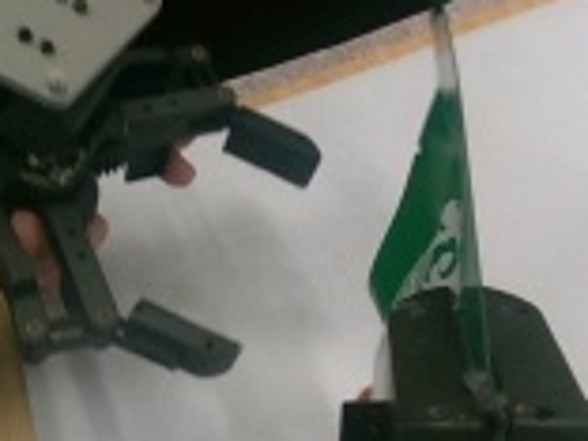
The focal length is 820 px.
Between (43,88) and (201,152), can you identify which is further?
(201,152)

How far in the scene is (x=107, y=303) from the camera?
0.290m

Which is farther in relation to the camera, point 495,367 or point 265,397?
point 265,397

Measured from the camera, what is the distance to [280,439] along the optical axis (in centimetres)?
33.6

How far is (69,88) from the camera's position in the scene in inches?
10.46

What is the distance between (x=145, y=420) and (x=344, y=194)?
0.503ft

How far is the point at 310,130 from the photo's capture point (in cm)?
47.2

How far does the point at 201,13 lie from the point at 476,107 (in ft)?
2.922

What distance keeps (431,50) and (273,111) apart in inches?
4.05

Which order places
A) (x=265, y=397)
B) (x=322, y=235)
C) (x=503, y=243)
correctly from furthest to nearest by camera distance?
1. (x=322, y=235)
2. (x=503, y=243)
3. (x=265, y=397)

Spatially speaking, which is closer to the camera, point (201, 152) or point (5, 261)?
point (5, 261)

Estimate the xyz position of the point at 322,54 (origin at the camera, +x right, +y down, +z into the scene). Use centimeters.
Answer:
(5.4, -28.1, 144.6)

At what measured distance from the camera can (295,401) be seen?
34.8 centimetres

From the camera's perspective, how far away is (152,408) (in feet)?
1.182

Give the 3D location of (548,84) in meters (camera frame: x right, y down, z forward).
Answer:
(0.143, -0.076, 0.456)

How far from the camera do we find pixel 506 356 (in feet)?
0.302

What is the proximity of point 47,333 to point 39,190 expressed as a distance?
0.170ft

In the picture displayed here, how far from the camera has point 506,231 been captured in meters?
0.388

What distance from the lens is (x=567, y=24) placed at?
493 mm

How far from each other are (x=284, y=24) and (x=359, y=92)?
35.99 inches

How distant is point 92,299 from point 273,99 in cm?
23.8

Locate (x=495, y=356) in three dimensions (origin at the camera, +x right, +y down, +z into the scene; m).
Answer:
(0.023, 0.016, 0.092)

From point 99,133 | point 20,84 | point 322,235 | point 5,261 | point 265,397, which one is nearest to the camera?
point 20,84
